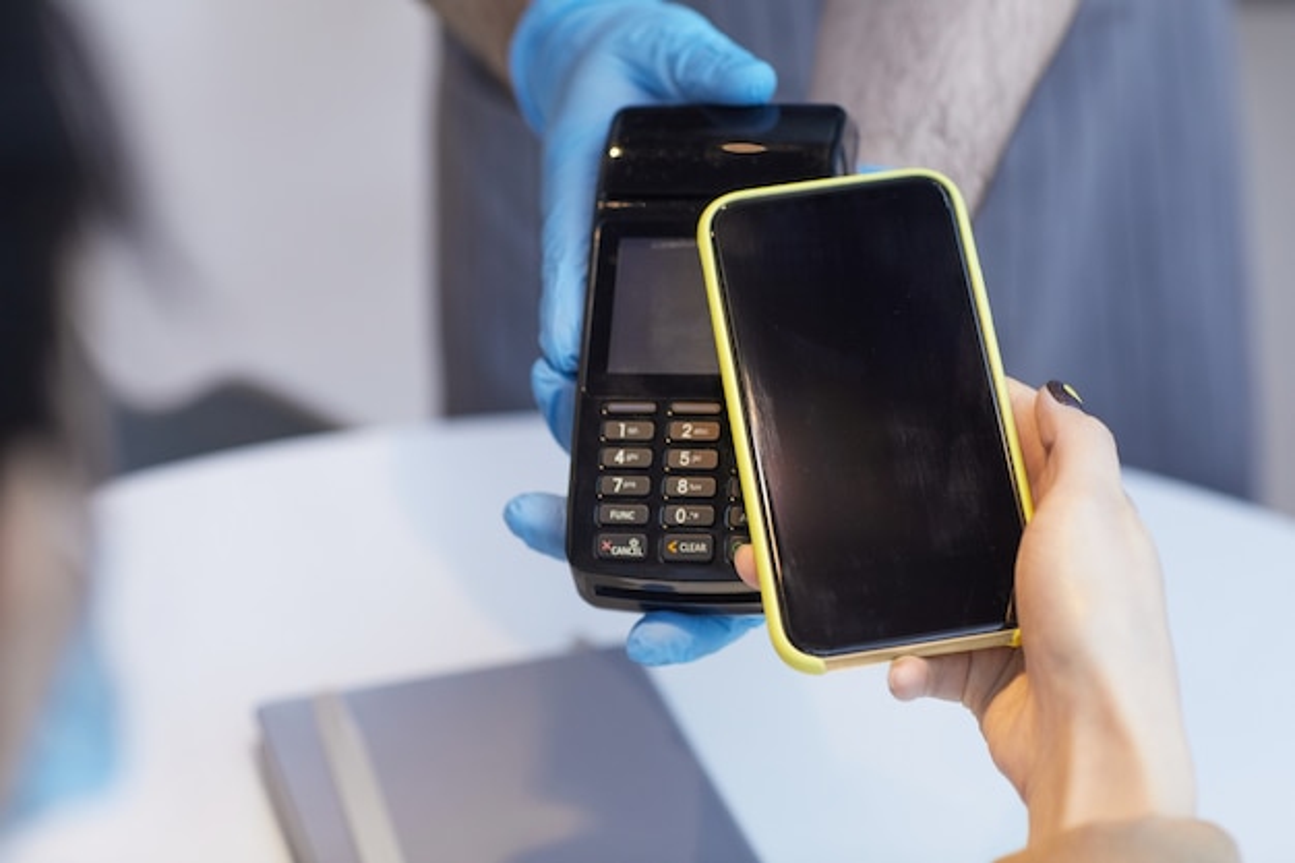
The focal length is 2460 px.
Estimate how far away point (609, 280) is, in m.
0.86
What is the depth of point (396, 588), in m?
0.99
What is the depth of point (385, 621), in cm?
97.5
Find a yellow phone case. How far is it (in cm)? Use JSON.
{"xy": [743, 429], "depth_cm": 77.1}
